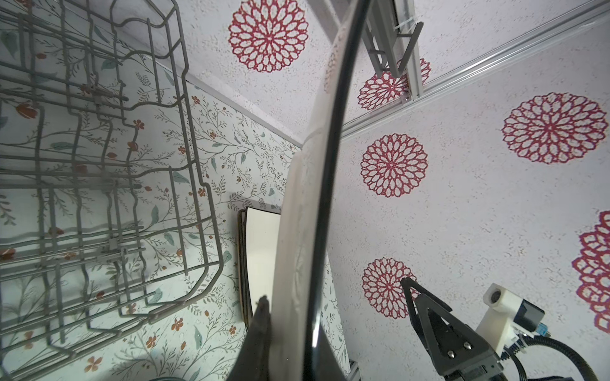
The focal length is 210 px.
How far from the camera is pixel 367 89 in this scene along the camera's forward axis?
2.167 ft

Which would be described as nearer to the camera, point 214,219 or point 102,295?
point 102,295

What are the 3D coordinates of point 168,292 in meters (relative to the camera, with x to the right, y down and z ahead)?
(-0.173, 0.142, 0.313)

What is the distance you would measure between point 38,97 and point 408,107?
0.86 meters

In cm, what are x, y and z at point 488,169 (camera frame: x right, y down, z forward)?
(55.7, -4.9, 58.9)

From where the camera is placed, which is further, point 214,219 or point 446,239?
point 446,239

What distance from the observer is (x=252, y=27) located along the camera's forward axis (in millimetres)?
434

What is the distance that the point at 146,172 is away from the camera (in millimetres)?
330

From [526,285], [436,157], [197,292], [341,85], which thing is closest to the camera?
[341,85]

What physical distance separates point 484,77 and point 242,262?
0.82 metres

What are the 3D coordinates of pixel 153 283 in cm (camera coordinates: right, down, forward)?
(-18.7, 12.4, 30.0)

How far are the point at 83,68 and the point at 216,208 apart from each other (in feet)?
0.90

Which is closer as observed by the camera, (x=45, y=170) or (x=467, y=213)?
(x=45, y=170)

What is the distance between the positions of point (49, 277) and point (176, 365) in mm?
186

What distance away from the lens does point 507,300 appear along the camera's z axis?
0.28 meters

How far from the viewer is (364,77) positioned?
24.15 inches

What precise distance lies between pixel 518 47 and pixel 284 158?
688mm

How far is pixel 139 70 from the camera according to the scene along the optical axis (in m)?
0.37

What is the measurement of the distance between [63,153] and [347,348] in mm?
879

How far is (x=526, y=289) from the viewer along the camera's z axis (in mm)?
520

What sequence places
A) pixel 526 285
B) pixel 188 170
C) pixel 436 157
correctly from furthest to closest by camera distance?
pixel 436 157 > pixel 526 285 > pixel 188 170

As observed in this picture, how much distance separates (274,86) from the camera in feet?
1.93

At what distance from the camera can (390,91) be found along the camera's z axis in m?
0.69
